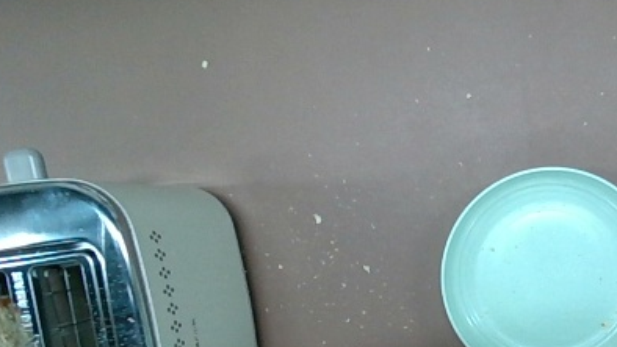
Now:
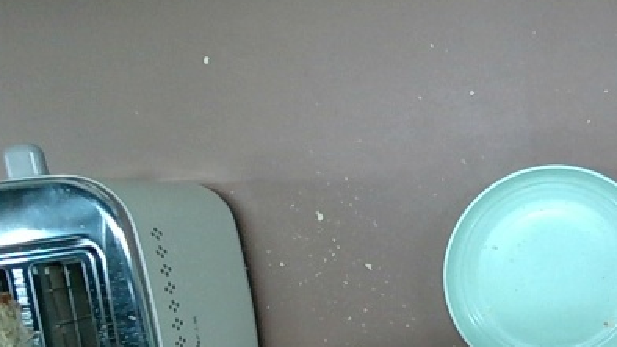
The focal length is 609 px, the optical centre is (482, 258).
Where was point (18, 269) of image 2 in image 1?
[17, 272]
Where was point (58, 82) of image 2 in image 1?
[58, 86]
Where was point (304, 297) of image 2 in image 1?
[303, 300]
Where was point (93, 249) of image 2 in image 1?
[92, 252]
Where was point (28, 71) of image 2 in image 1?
[28, 75]
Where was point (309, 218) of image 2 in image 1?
[307, 220]
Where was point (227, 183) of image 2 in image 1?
[226, 186]
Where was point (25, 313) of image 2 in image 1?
[25, 316]
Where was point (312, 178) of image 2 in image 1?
[310, 181]
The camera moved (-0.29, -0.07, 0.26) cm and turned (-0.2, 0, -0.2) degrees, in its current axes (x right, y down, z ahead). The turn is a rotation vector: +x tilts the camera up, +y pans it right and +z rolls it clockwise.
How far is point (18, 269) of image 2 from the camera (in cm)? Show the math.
Same point in image 1: (17, 272)
Lens distortion: too large to triangulate
Depth by eye ≈ 39.5 cm
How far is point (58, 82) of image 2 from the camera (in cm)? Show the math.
Same point in image 1: (58, 86)
Lens distortion: small
Without the rotation = (58, 86) rotated by (0.2, 0, 0.2) degrees = (58, 82)
Parallax in x = 58 − 58 = 0 px, too small to triangulate
Depth by eye ≈ 56.8 cm
